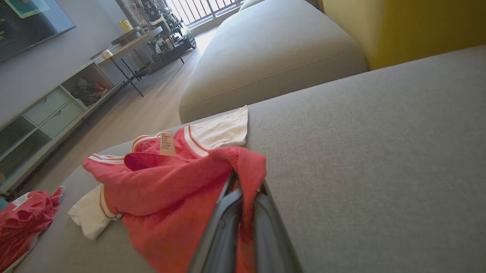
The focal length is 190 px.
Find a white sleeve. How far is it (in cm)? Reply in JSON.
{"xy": [220, 132], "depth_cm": 31.5}
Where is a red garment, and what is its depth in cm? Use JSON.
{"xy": [162, 188], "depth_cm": 19.9}
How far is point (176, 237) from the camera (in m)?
0.180
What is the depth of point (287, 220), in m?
0.174
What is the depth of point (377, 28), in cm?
36.9
